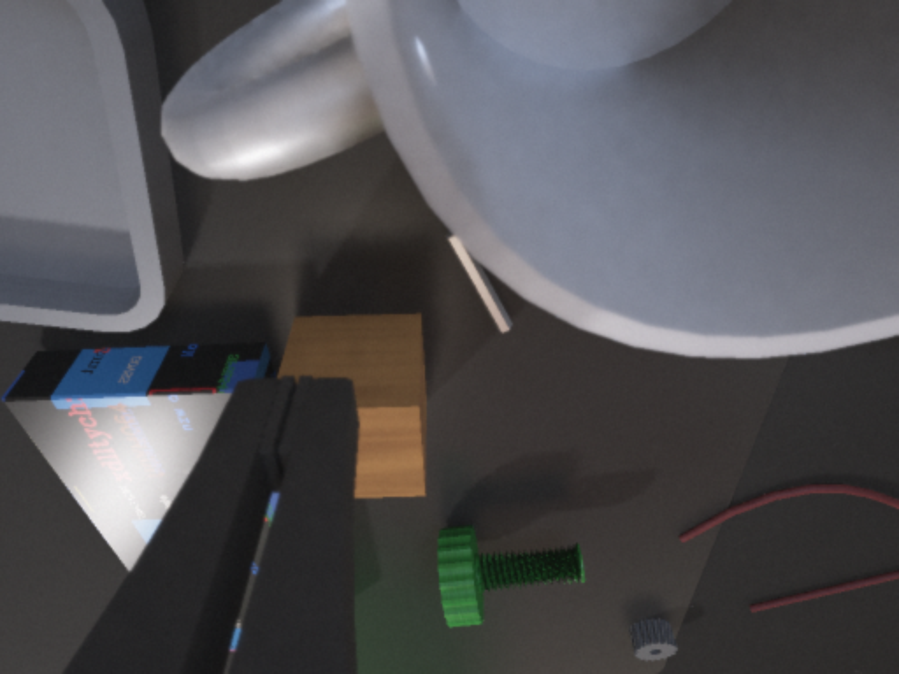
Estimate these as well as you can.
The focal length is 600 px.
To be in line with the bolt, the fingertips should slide 42 millimetres right.
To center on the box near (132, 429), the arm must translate left.
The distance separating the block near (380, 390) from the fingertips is 61 millimetres.
